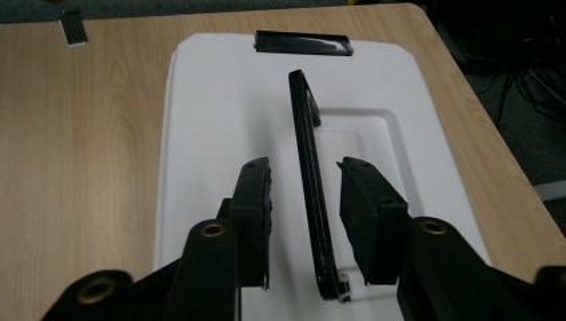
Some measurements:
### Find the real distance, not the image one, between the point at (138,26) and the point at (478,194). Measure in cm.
47.8 centimeters

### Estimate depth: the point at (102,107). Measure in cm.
31.9 centimeters

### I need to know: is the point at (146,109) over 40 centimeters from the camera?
no

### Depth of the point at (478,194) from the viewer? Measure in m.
0.348 meters

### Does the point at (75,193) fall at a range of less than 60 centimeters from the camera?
yes

